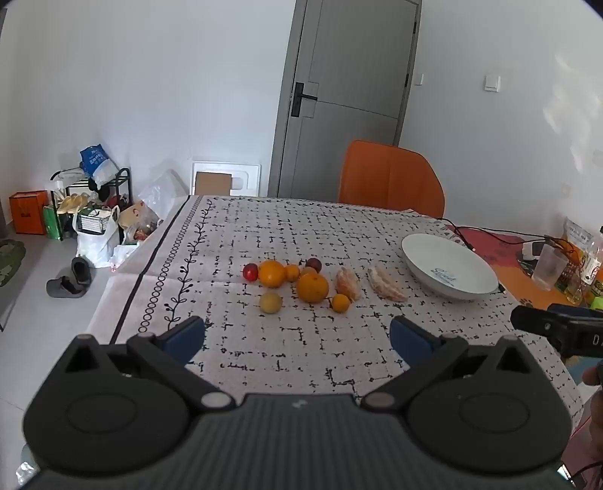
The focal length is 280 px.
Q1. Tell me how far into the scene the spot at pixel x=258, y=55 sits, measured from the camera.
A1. 145.1 cm.

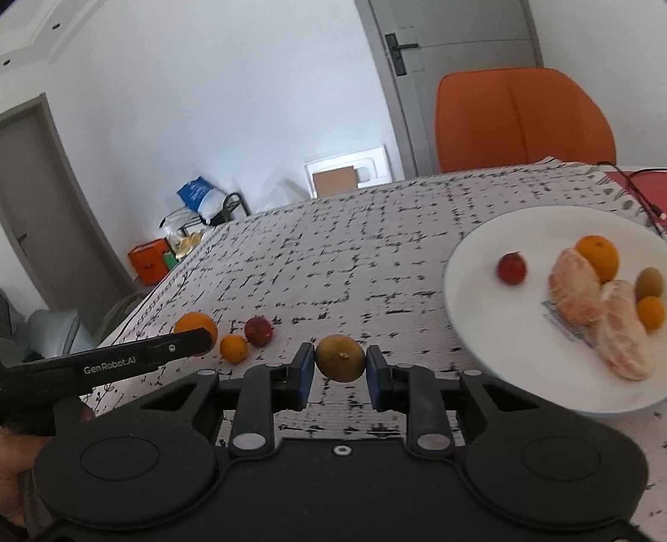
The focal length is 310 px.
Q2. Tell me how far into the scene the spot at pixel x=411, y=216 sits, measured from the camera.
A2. 37.1 cm.

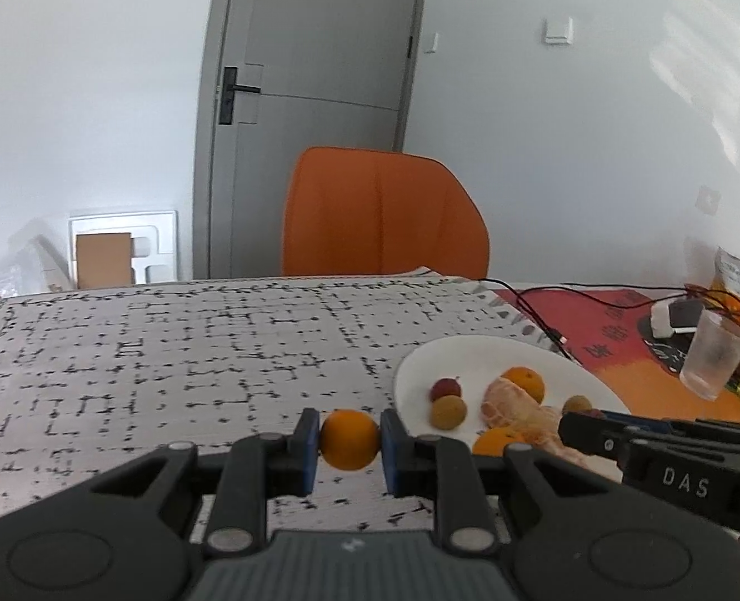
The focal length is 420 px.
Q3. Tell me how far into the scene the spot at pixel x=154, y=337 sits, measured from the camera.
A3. 35.4 cm.

